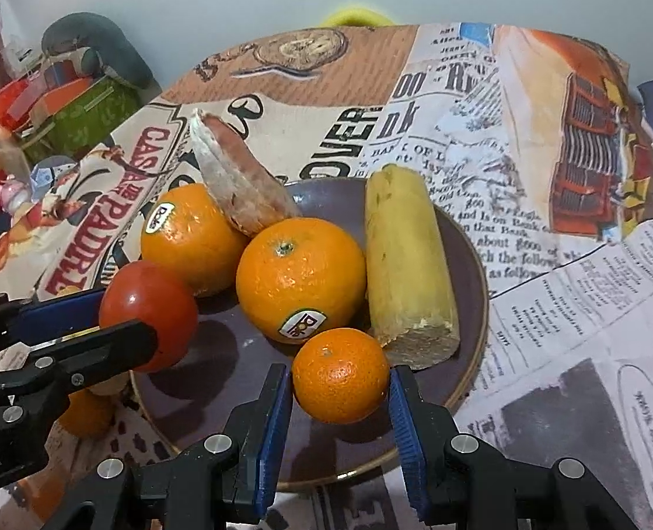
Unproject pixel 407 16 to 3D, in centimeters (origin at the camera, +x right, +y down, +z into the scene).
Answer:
(25.6, -82.7, 96.6)

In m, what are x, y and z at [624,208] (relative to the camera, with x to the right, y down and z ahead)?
(0.210, -0.045, 0.189)

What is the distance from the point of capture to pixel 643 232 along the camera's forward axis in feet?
0.561

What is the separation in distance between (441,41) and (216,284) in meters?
0.418

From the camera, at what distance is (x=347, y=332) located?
119mm

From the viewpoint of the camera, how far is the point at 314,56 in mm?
428

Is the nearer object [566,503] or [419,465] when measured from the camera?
[566,503]

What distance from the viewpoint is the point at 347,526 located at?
0.115 metres

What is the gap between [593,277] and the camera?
0.164 meters

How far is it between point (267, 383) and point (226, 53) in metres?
0.513

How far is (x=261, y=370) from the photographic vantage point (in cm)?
17.4

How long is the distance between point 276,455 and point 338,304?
0.259ft

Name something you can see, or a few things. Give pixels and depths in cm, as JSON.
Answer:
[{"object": "dark purple plate", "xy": [464, 276], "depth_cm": 16.8}, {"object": "small mandarin", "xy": [341, 375], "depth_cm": 10.6}, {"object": "printed tablecloth", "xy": [639, 340], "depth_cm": 13.2}]

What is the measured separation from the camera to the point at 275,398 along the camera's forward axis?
0.095 metres

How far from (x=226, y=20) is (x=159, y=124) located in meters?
1.008

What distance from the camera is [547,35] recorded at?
0.340 meters

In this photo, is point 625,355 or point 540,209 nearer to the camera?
point 625,355

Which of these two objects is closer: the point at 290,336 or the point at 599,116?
the point at 290,336
